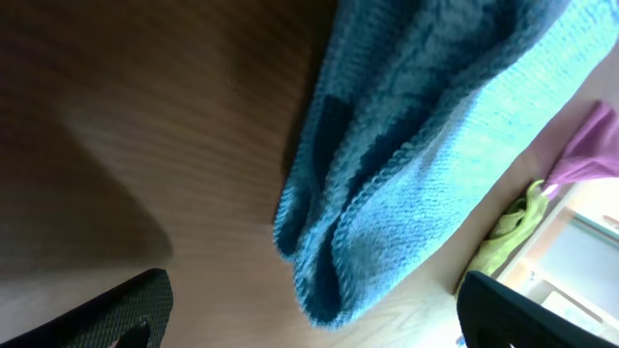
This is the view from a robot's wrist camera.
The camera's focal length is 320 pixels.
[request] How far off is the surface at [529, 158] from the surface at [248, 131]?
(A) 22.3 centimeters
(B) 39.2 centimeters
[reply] (B) 39.2 centimeters
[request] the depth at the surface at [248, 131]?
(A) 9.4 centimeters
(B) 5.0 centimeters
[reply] (A) 9.4 centimeters
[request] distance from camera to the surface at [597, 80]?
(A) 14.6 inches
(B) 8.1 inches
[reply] (A) 14.6 inches
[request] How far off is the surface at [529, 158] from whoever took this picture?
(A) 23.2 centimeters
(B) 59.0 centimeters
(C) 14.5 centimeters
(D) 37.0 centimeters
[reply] (D) 37.0 centimeters
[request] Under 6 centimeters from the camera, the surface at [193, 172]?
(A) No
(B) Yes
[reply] (A) No
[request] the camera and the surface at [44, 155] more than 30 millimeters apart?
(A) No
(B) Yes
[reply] (B) Yes
